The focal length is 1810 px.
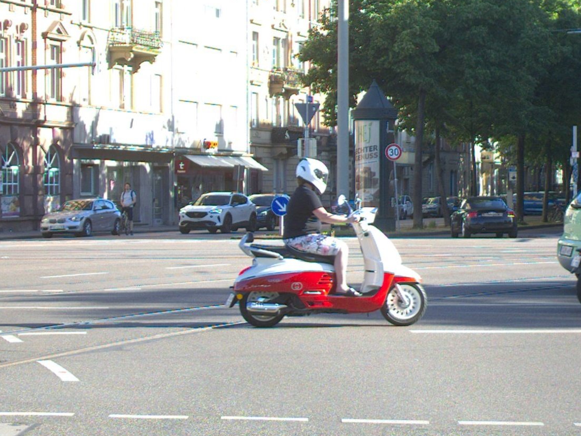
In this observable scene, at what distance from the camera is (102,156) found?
7809 centimetres

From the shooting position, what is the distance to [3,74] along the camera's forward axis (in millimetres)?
70058

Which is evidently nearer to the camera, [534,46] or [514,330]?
[514,330]

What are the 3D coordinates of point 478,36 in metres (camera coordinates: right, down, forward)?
(7.12, -6.82, 68.32)

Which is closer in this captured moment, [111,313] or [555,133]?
[111,313]

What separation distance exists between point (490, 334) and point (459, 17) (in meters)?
53.7

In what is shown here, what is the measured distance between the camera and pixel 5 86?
7008cm

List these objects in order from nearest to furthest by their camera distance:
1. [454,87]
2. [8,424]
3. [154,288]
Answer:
[8,424], [154,288], [454,87]

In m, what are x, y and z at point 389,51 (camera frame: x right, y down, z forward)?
(3.72, -6.20, 67.90)

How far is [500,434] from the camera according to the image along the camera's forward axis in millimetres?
10541

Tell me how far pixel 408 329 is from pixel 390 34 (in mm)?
50867

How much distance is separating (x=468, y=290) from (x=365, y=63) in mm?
39344

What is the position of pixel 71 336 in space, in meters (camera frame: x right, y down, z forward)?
(-1.96, 1.05, 16.27)

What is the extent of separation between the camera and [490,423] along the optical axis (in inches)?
434

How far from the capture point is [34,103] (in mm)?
72513

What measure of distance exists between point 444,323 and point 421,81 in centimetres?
5286

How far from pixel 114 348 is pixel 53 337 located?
1139 millimetres

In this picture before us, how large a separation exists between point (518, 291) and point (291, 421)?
468 inches

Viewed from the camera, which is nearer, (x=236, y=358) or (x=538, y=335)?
(x=236, y=358)

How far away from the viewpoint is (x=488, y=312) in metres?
19.1

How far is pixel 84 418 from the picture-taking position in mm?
10823

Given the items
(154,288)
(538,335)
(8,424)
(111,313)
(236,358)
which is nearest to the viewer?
(8,424)

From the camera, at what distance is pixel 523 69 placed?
227 ft
